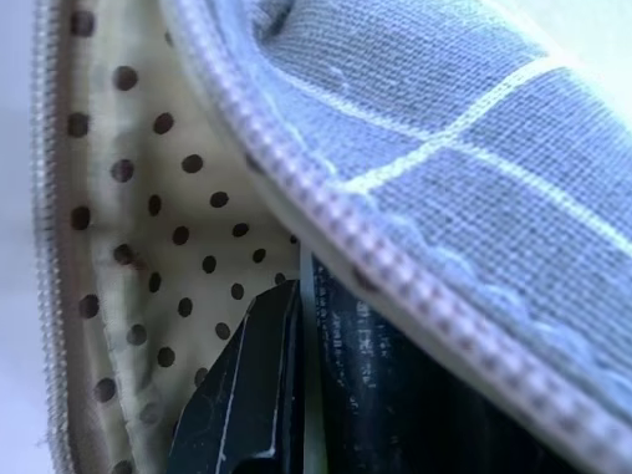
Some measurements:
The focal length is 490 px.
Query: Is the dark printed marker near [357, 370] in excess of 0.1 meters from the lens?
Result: Nope.
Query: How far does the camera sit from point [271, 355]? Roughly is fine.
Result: About 0.07 meters.
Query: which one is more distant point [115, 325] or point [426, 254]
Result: Point [115, 325].
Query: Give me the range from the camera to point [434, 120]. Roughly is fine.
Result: About 0.07 meters.
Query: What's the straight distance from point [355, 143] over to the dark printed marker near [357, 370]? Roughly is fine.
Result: About 0.03 meters.
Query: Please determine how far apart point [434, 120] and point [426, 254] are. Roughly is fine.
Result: About 0.02 meters.
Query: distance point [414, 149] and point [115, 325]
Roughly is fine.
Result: About 0.05 meters.
